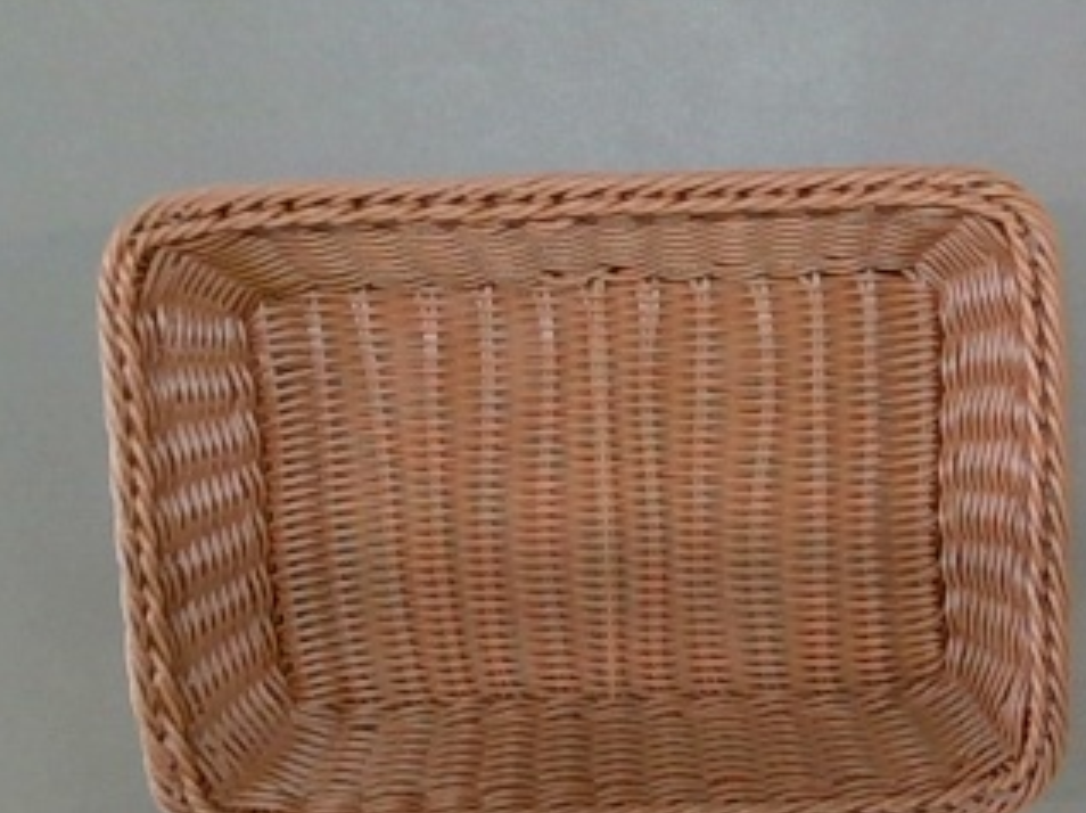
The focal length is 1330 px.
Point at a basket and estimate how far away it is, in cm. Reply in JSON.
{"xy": [561, 507], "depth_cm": 53.4}
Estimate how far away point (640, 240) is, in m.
0.492
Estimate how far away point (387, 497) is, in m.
0.532
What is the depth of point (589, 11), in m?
0.517
